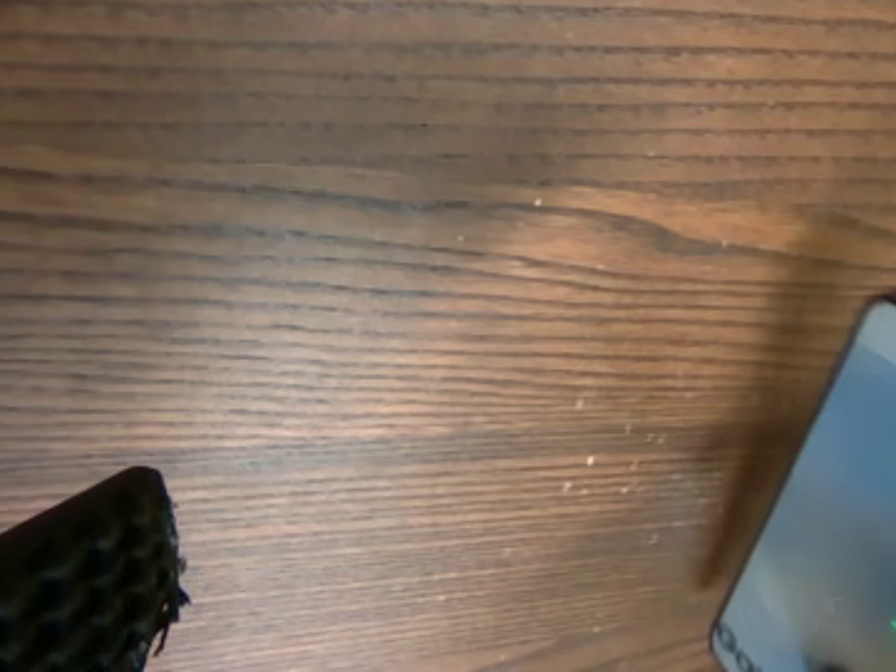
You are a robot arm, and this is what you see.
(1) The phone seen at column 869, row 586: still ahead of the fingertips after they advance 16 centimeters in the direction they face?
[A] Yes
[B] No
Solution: B
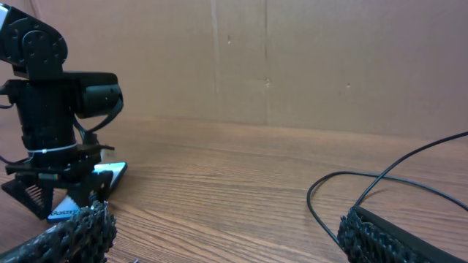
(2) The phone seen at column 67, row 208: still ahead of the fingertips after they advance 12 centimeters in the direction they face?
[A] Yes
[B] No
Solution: A
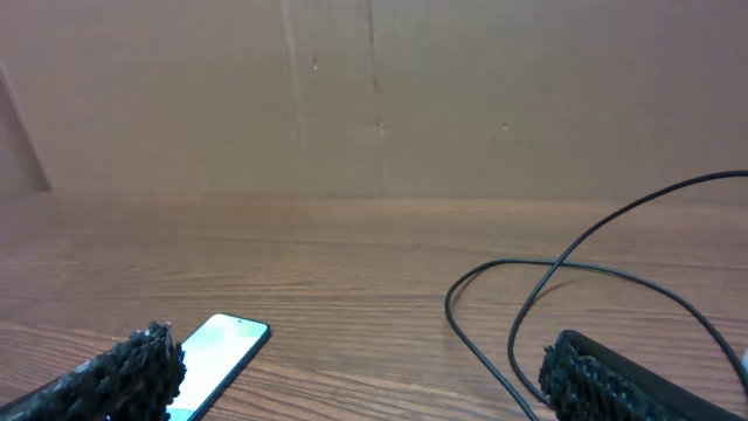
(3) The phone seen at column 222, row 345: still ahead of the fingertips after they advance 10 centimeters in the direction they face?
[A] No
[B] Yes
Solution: B
